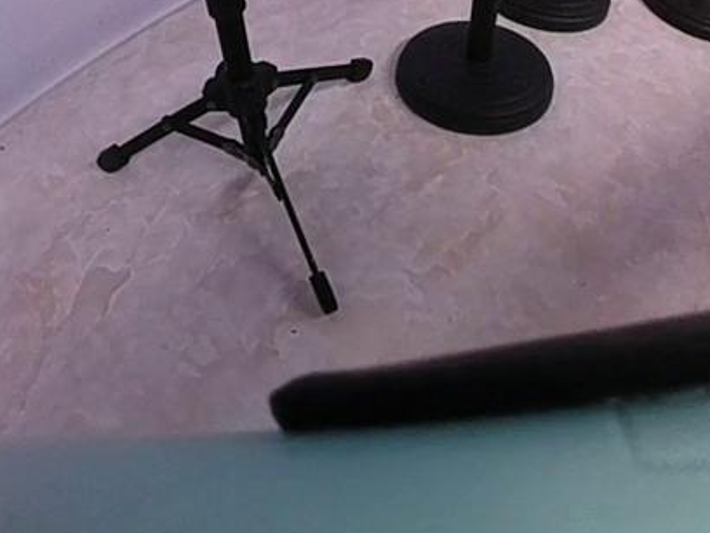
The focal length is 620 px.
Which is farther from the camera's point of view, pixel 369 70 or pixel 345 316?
pixel 369 70

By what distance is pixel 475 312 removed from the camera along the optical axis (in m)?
0.316

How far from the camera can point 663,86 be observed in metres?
0.409

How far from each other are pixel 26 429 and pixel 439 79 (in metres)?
0.328

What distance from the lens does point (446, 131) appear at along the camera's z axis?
0.386 meters

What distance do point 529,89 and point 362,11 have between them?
159mm

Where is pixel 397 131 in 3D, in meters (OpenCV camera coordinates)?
(0.027, -0.086, 0.388)

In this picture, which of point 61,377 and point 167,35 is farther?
point 167,35

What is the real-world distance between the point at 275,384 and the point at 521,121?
22.7cm

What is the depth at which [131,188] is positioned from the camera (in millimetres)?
374

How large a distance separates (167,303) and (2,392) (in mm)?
110

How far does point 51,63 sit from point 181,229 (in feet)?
0.734

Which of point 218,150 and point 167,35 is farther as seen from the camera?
point 167,35

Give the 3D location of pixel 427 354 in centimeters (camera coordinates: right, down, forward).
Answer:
(3.6, 4.4, 30.6)

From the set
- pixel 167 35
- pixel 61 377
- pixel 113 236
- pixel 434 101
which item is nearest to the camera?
pixel 61 377

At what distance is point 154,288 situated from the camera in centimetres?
33.3

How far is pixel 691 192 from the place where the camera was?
1.158 feet

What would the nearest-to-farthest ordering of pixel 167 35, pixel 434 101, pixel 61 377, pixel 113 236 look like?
pixel 61 377, pixel 113 236, pixel 434 101, pixel 167 35

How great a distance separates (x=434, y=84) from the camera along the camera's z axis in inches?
15.39

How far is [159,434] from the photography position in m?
0.288

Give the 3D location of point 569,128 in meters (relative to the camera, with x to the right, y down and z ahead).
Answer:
(0.142, -0.093, 0.386)

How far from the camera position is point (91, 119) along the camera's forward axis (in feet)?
1.351

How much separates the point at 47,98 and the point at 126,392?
10.37 inches
